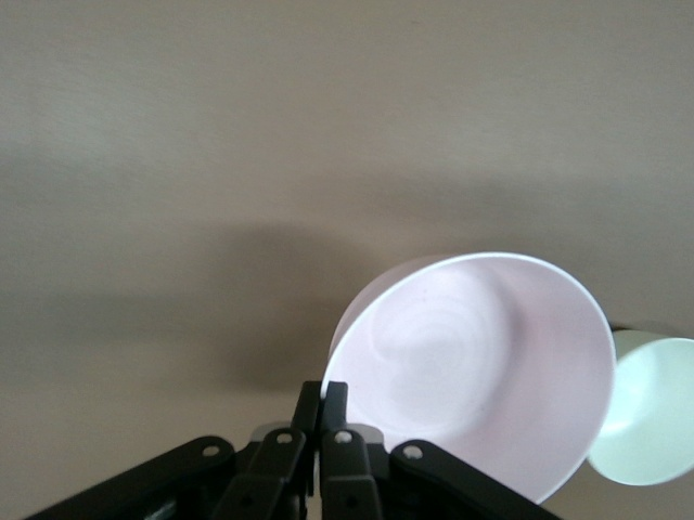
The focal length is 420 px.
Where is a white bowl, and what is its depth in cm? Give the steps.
Position in the image: (646, 405)
Opposite edges: (640, 332), (640, 485)
Size in pixels = 485 - 332 = 153 px
Physical size: about 11.8 cm
Depth = focal length * physical size / size in pixels = 420 * 11.8 / 153 = 32.4 cm
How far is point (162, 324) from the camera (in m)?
0.273
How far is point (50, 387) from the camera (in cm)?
27.2
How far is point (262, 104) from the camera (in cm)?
25.3
